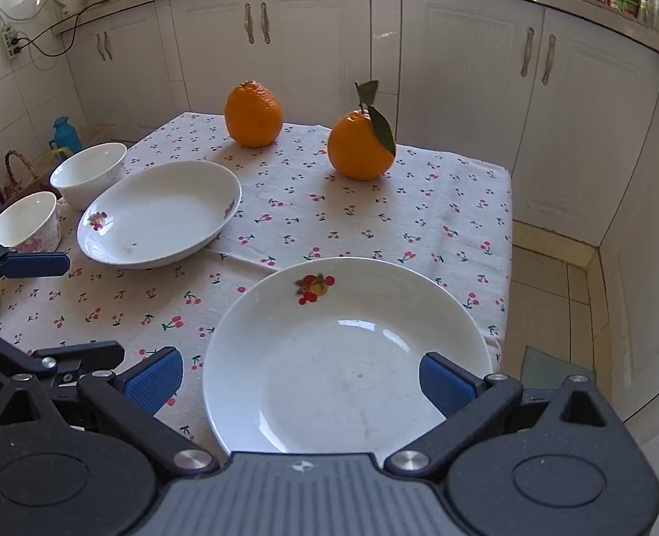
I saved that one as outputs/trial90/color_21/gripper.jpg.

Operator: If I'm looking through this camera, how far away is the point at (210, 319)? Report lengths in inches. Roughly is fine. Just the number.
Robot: 11
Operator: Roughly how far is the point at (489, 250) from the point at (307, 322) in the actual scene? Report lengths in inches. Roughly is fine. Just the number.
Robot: 8
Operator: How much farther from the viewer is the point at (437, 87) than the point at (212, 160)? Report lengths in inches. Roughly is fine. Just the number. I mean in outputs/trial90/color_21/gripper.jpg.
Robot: 18
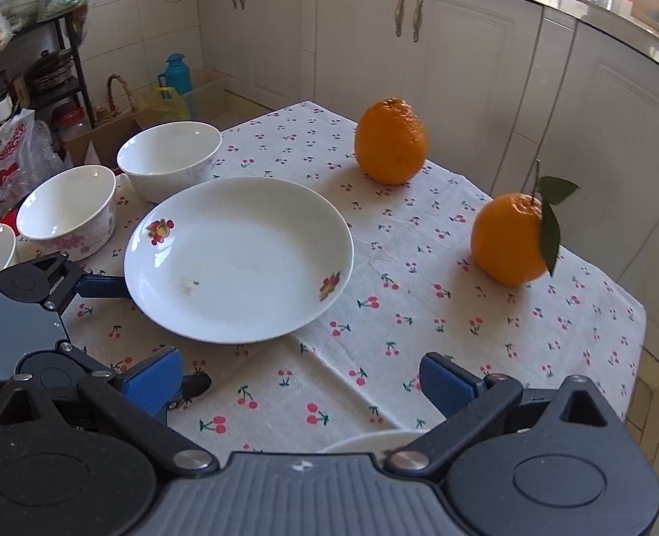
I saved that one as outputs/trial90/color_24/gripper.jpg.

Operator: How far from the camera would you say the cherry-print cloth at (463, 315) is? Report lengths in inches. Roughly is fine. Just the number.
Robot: 11
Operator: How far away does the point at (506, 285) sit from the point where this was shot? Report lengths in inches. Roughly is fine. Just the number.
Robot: 12
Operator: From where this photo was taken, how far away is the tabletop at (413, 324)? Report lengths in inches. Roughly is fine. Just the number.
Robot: 11
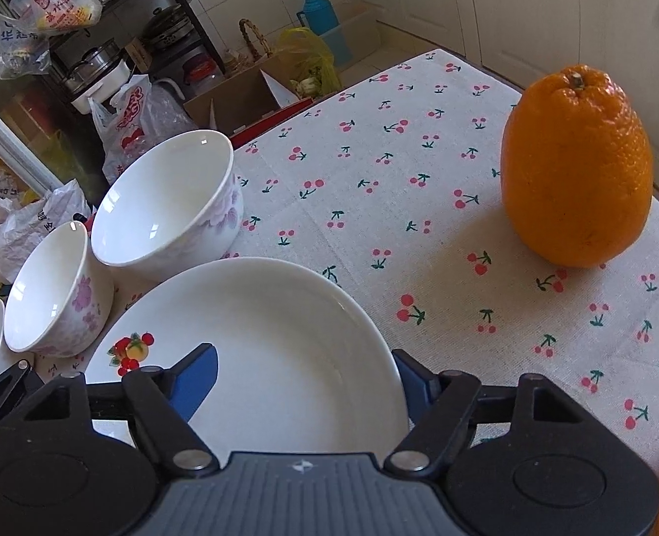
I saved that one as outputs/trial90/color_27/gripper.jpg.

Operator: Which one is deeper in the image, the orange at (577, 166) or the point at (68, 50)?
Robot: point at (68, 50)
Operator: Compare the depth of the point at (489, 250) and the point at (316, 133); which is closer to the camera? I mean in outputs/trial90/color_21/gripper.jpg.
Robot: point at (489, 250)
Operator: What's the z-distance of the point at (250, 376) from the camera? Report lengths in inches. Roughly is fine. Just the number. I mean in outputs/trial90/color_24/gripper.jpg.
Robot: 10
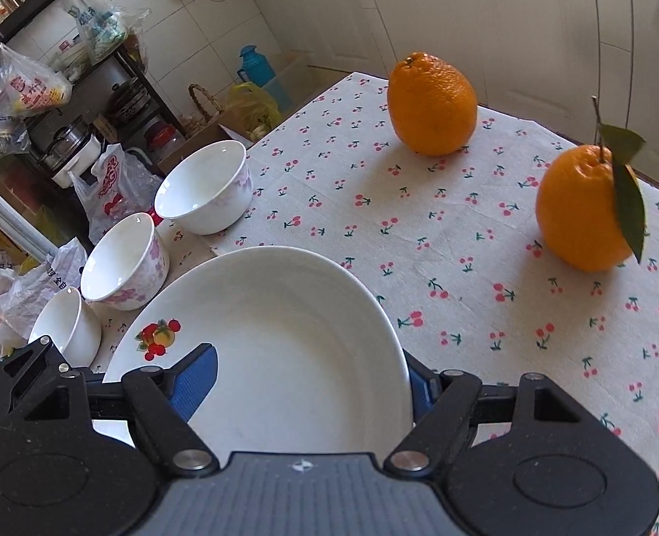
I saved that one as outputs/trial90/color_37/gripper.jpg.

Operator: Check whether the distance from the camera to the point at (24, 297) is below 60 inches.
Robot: Yes.
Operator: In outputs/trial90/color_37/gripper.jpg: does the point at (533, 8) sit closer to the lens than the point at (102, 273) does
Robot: No.
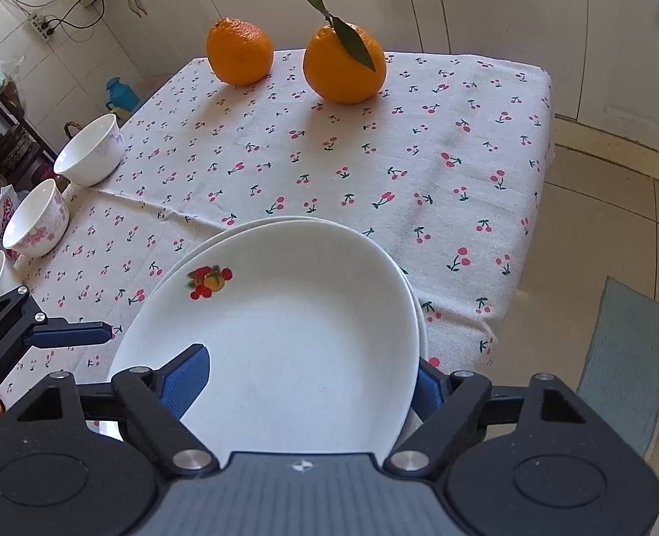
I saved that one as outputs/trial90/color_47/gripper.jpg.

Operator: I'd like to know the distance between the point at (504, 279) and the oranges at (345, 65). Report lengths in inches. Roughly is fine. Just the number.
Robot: 9
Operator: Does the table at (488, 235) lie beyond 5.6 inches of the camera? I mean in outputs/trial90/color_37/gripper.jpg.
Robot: Yes.
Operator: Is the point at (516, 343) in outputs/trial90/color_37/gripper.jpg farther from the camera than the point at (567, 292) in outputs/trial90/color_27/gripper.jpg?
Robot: Yes.
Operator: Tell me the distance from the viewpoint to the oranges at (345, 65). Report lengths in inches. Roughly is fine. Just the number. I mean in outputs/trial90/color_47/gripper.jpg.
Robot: 11
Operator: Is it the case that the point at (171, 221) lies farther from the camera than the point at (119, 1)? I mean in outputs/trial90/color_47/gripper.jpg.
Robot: No.
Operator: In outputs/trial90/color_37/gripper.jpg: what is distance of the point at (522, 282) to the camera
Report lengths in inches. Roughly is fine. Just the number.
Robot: 9
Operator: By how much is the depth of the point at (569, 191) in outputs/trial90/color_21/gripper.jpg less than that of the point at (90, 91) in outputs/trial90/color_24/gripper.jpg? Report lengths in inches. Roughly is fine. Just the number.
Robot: 15
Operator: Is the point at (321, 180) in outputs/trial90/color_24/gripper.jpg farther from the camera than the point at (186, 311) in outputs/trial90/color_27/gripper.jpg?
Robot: Yes.
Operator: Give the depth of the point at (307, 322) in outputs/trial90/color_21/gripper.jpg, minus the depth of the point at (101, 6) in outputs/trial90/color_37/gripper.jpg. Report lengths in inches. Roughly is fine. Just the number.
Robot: -22
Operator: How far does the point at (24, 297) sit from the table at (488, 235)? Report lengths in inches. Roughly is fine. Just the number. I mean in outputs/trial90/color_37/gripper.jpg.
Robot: 40
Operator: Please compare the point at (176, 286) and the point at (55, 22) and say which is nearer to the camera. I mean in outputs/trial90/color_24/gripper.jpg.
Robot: point at (176, 286)
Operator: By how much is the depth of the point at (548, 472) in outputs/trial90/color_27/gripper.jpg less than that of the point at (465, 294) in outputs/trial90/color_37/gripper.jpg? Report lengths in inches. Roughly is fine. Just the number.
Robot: 8
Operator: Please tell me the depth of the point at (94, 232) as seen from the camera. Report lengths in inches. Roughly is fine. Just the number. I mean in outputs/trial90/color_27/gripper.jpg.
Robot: 8
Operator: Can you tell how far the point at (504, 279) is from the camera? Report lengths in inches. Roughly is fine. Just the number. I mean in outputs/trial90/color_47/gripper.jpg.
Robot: 8
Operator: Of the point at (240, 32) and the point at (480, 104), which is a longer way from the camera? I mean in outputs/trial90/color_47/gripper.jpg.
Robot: point at (240, 32)
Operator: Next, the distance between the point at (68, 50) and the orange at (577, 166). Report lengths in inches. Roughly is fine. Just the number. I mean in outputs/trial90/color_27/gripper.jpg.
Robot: 69
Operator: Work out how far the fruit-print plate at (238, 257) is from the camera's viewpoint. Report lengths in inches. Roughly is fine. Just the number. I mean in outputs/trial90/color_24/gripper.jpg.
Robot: 12
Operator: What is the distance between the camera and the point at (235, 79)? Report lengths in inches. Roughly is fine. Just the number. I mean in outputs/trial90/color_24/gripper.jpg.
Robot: 63
